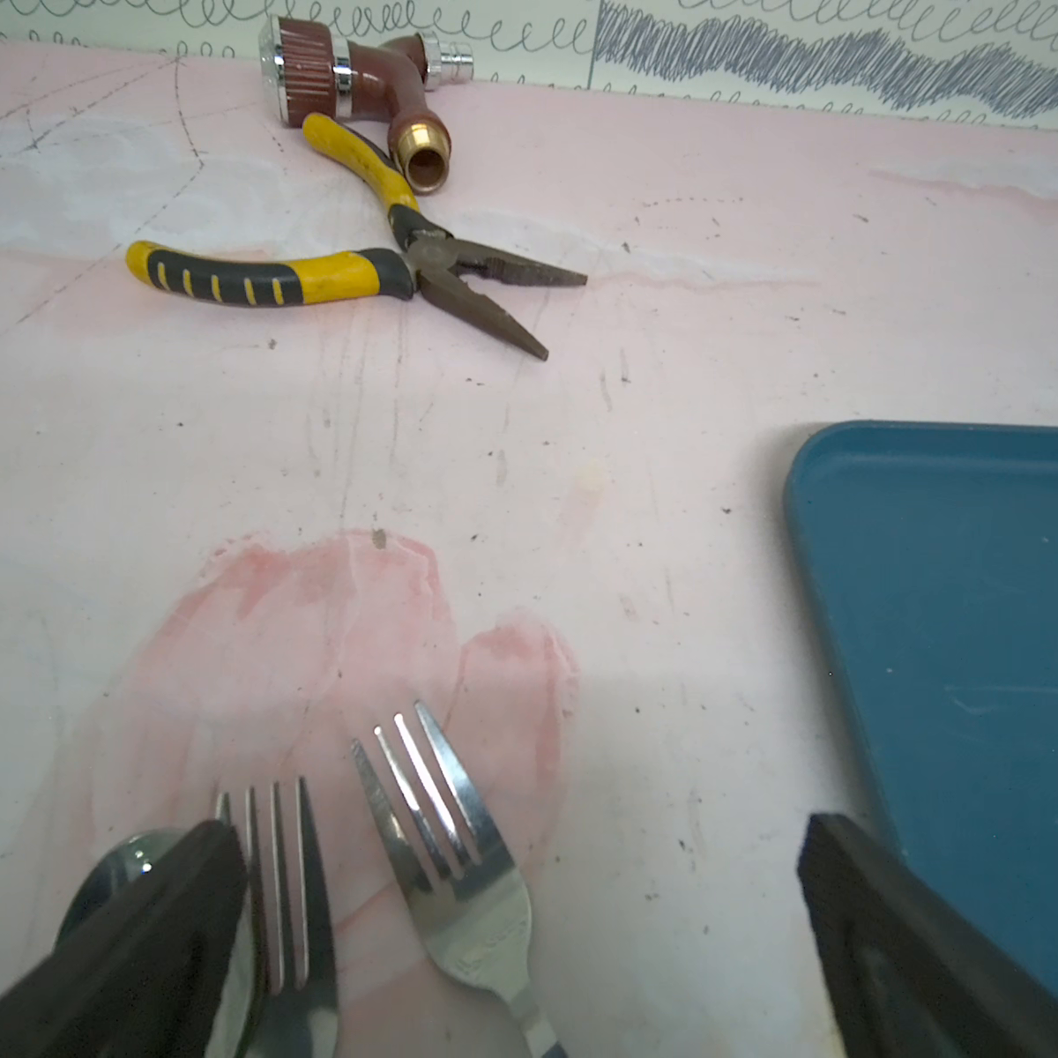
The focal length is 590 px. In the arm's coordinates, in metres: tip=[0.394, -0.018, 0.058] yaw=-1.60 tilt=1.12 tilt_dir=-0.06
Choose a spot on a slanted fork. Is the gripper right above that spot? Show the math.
Slanted fork: at (446, 850)
Going straight down, the gripper lands at: (512, 890)
Error right in the picture ~ -0.015 m
Error up in the picture ~ 0.008 m
Picture right, in the arm's axes = (cos(yaw), sin(yaw)) = (cos(-1.60), sin(-1.60)) = (-0.029, -1.000)
Picture up, in the arm's axes = (-sin(yaw), cos(yaw)) = (1.000, -0.029)
Move = error right * picture right + error up * picture up = -0.015 * (-0.029, -1.000) + 0.008 * (1.000, -0.029) = (0.008, 0.015) m
Goal = tip + move = (0.394, -0.018) + (0.008, 0.015) = (0.402, -0.003) m
Distance to move = sqrt(0.008**2 + 0.015**2) = 0.017 m
Lined up (within 0.02 m)? 0.017 < 0.02, so yes
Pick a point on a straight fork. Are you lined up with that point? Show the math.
Straight fork: at (278, 880)
Going straight down, the gripper lands at: (512, 890)
Error right in the picture ~ -0.050 m
Error up in the picture ~ 0.002 m
Picture right, in the arm's axes = (cos(yaw), sin(yaw)) = (cos(-1.60), sin(-1.60)) = (-0.029, -1.000)
Picture up, in the arm's axes = (-sin(yaw), cos(yaw)) = (1.000, -0.029)
Move = error right * picture right + error up * picture up = -0.050 * (-0.029, -1.000) + 0.002 * (1.000, -0.029) = (0.003, 0.050) m
Goal = tip + move = (0.394, -0.018) + (0.003, 0.050) = (0.397, 0.032) m
Distance to move = sqrt(0.003**2 + 0.050**2) = 0.050 m
Lined up (within 0.02 m)? 0.050 >= 0.02, so no
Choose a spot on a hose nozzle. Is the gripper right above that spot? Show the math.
Hose nozzle: at (364, 76)
Going straight down, the gripper lands at: (512, 890)
Error right in the picture ~ -0.073 m
Error up in the picture ~ 0.295 m
Picture right, in the arm's axes = (cos(yaw), sin(yaw)) = (cos(-1.60), sin(-1.60)) = (-0.029, -1.000)
Picture up, in the arm's axes = (-sin(yaw), cos(yaw)) = (1.000, -0.029)
Move = error right * picture right + error up * picture up = -0.073 * (-0.029, -1.000) + 0.295 * (1.000, -0.029) = (0.297, 0.064) m
Goal = tip + move = (0.394, -0.018) + (0.297, 0.064) = (0.691, 0.046) m
Distance to move = sqrt(0.297**2 + 0.064**2) = 0.304 m
Lined up (within 0.02 m)? 0.304 >= 0.02, so no
